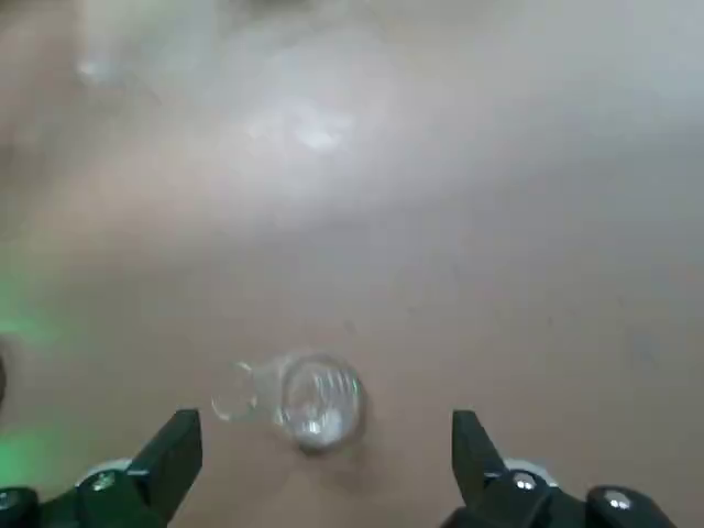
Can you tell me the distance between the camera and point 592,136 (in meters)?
0.40

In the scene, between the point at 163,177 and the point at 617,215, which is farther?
the point at 163,177

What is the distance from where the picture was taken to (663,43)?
401 mm

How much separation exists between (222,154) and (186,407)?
11.49 inches

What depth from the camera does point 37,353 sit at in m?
0.51

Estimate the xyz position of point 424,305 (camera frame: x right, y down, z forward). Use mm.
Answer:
(65, 37, 395)

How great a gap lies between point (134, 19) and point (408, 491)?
0.73 metres

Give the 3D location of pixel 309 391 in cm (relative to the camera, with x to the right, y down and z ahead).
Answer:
(-4.1, 11.8, 40.2)

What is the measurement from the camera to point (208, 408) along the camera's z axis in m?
0.42

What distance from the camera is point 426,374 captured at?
377mm

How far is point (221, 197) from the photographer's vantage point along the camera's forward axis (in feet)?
1.63

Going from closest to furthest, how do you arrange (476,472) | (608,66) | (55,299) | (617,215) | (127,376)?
(476,472)
(617,215)
(608,66)
(127,376)
(55,299)

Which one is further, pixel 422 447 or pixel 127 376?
pixel 127 376

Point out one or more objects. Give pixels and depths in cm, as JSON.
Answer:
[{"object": "round flask", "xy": [320, 402], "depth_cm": 39.6}]

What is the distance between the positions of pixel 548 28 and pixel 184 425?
50.0 cm

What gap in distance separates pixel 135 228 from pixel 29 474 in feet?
0.96

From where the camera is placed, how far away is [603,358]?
34.1 centimetres

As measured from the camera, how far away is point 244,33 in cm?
56.5
